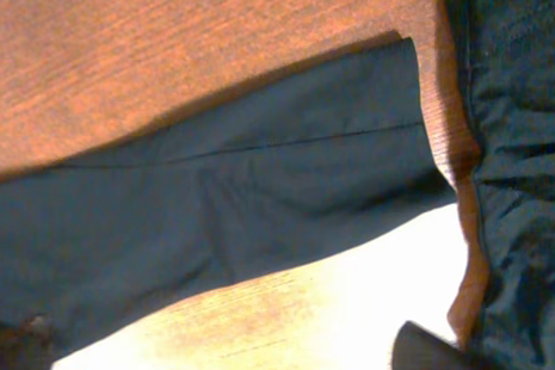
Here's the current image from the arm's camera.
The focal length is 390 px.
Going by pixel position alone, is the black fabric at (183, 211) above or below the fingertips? above
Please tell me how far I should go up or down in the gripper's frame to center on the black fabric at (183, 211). down: 0.066 m
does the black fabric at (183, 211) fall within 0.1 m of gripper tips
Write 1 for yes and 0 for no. 0
